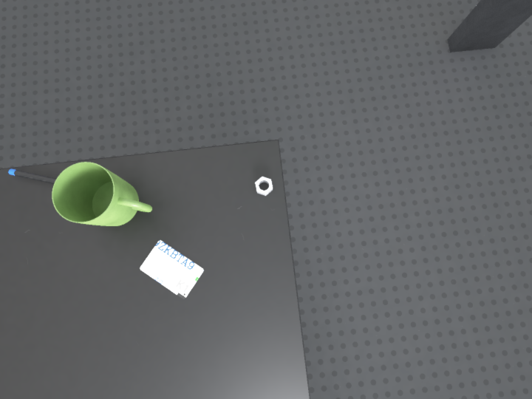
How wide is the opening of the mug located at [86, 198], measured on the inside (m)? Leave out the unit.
0.080
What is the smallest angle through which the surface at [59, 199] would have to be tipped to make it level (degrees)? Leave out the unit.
89
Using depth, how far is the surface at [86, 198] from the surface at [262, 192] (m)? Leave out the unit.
0.276
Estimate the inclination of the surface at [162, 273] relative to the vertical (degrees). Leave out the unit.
90
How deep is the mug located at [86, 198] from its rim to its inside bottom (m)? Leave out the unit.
0.093
